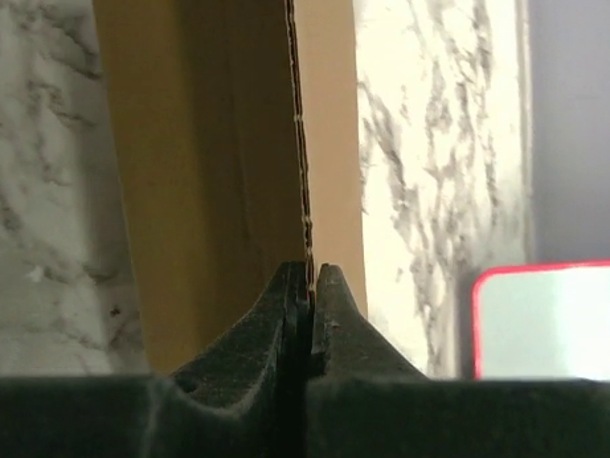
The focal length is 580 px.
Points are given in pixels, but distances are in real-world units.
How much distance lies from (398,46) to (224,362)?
0.419 metres

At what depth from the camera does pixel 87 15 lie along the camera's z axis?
0.281m

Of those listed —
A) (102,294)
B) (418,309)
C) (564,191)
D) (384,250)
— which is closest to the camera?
(102,294)

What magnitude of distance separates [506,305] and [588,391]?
53.6cm

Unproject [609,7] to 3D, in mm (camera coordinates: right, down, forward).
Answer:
(313, -228, 561)

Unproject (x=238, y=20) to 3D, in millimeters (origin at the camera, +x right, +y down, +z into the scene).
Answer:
(-17, -53, 145)

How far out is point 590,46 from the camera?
1.921ft

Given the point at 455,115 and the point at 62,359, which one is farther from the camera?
the point at 455,115

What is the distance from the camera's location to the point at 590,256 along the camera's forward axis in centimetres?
64.8

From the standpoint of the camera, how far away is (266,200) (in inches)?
6.10

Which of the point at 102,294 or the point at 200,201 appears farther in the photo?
the point at 102,294

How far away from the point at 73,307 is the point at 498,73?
47.0 centimetres

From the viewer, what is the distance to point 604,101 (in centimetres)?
59.1

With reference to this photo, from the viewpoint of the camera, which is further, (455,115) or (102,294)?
(455,115)

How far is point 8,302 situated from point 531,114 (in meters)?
0.572

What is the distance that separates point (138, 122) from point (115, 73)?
1.5 centimetres

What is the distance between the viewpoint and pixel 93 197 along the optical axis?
0.293 meters

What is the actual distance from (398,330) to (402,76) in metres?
0.215

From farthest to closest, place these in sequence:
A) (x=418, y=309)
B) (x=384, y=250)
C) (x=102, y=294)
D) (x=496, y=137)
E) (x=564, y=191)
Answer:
1. (x=564, y=191)
2. (x=496, y=137)
3. (x=418, y=309)
4. (x=384, y=250)
5. (x=102, y=294)

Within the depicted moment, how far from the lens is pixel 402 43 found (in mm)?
461

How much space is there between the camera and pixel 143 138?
162 mm

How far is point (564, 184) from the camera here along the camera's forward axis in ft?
2.125

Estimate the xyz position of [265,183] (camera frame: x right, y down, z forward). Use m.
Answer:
(-0.010, -0.012, 0.154)
